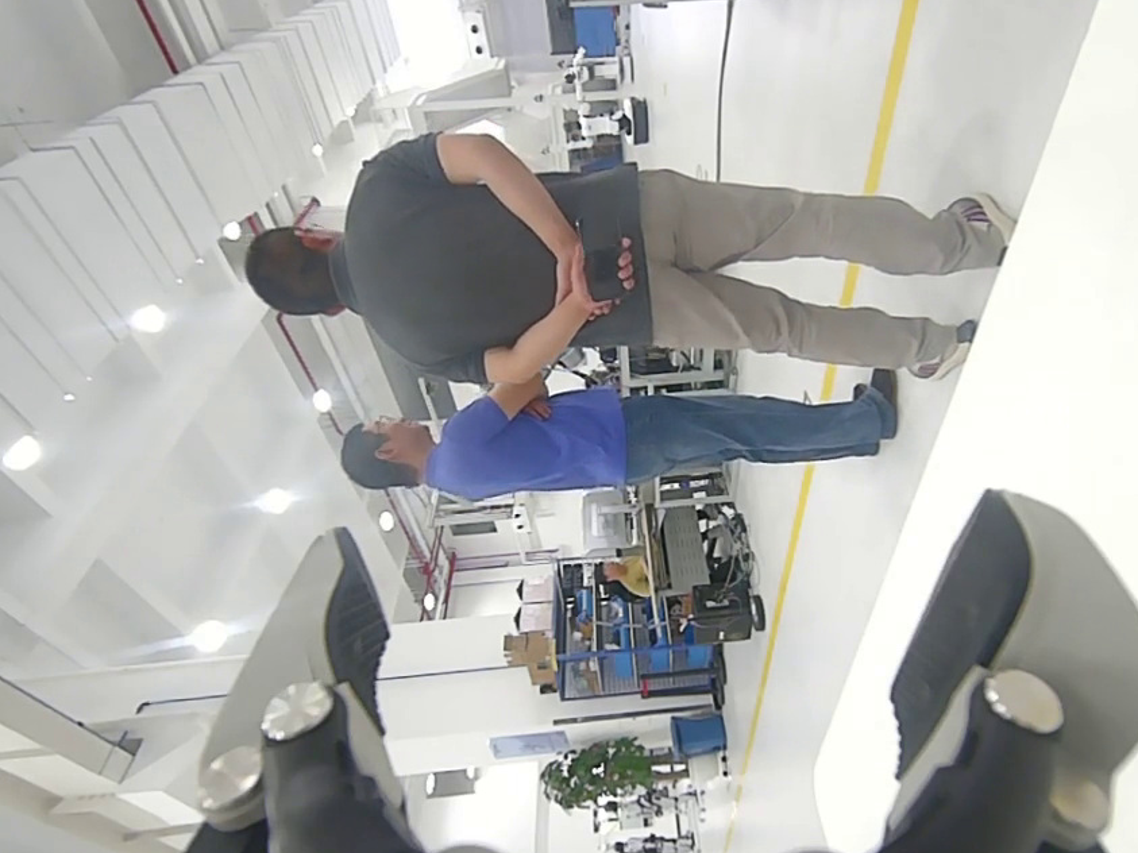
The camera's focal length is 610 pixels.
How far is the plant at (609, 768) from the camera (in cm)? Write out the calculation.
True size ~ 111.3 cm
Endpoints: (543, 789), (649, 756)
Apparent size = sqrt((649 - 543)**2 + (789 - 756)**2) = 111 px
Depth = focal length * true size / apparent size = 610 * 111.3 / 111 = 611.6 cm
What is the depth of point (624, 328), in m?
1.371
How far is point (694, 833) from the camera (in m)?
6.421
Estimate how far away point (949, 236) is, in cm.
132.1
